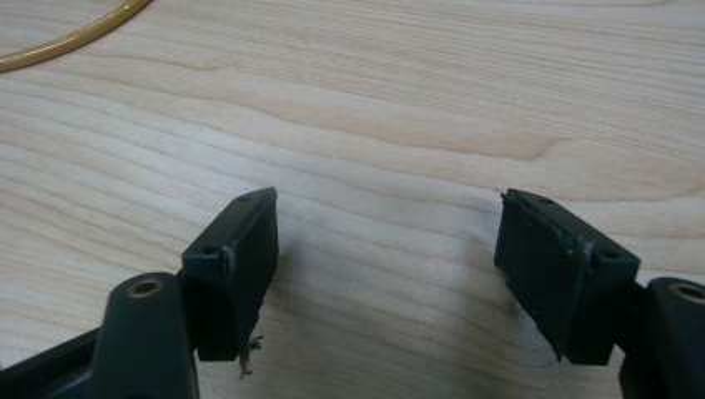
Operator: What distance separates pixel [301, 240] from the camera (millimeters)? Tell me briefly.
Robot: The camera is separated from pixel [301, 240] by 112 mm.
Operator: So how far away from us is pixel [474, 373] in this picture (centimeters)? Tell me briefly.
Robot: Measured from the camera, pixel [474, 373] is 9.3 cm away.
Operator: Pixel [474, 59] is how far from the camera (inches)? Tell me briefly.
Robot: The distance from the camera to pixel [474, 59] is 6.0 in.
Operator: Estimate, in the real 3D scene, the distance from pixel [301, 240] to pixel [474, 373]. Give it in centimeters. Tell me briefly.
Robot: The Euclidean distance from pixel [301, 240] to pixel [474, 373] measures 6.1 cm.
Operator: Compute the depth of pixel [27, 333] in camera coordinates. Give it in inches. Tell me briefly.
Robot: Pixel [27, 333] sits 3.9 in from the camera.
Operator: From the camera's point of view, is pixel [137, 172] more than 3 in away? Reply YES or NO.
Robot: YES.
